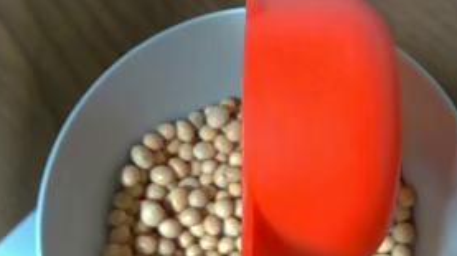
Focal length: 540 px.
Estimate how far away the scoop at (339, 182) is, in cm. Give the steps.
Actual size ≈ 2.8 cm
Edge pixels: (242, 182), (396, 183)
Size in the image = √((396 - 242)² + (183 - 182)²) = 154 px
Depth = focal length · actual size / size in the image = 540 · 2.8 / 154 = 9.8 cm
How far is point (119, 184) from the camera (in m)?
0.177
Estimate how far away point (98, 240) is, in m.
0.169
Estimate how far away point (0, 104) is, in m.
0.262
